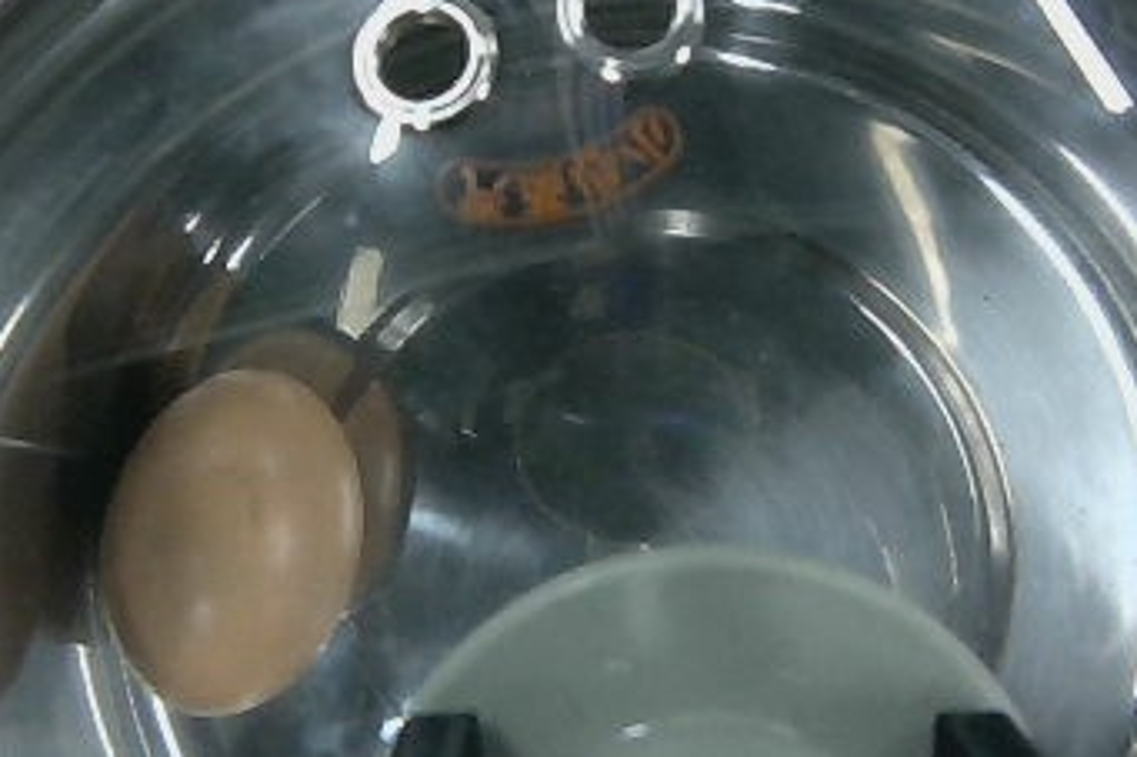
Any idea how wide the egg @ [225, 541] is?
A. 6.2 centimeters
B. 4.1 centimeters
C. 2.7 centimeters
B.
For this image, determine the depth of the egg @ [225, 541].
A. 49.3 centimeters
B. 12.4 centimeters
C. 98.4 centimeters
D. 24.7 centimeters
D.
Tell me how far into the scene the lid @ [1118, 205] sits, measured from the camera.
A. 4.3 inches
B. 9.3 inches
B.
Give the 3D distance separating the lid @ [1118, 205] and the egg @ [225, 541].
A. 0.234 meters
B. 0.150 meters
B.
